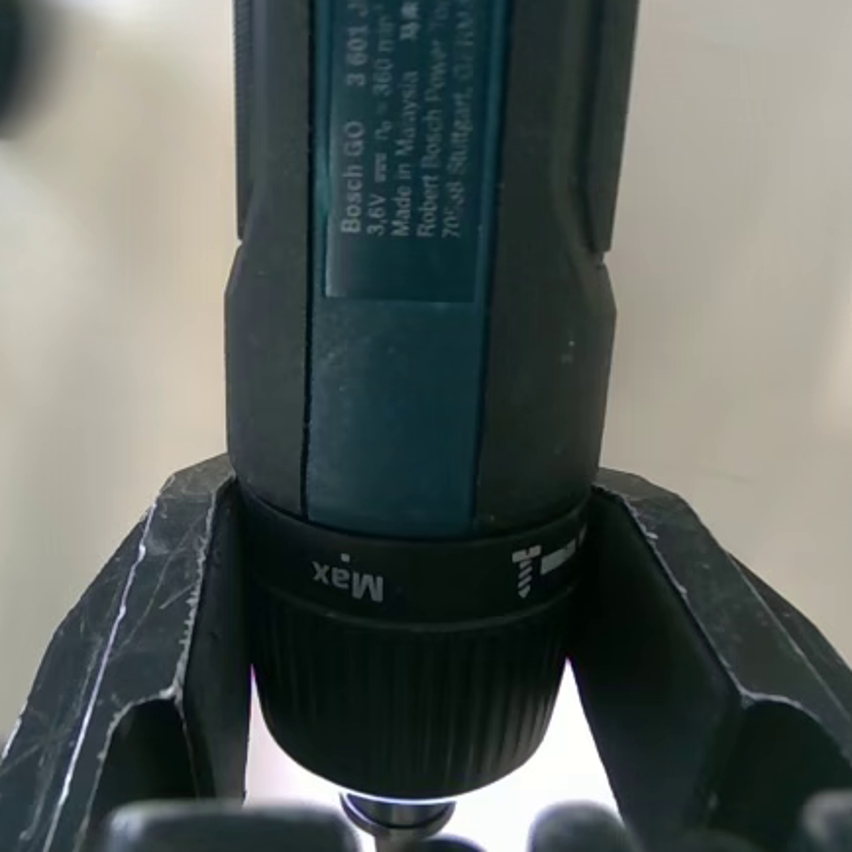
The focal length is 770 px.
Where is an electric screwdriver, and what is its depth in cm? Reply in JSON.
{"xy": [436, 71], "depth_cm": 5.9}
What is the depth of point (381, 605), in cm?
7.0
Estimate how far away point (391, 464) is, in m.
0.066
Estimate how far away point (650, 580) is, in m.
0.068
